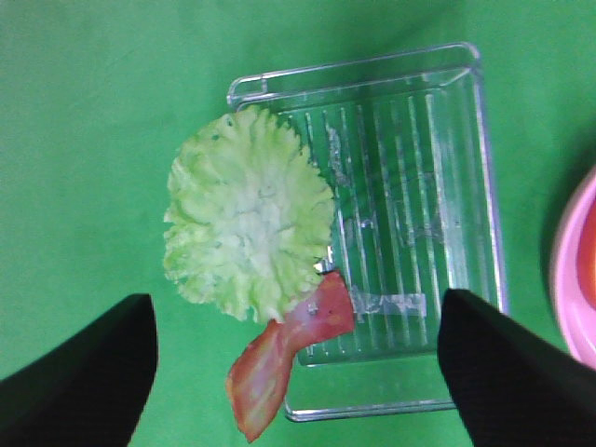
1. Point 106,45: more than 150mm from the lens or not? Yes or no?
yes
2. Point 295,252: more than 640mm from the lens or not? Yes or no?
no
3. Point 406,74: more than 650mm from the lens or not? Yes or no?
no
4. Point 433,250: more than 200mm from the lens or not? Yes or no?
yes
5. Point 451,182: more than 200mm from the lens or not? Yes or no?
yes
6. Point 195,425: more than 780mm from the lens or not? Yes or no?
no
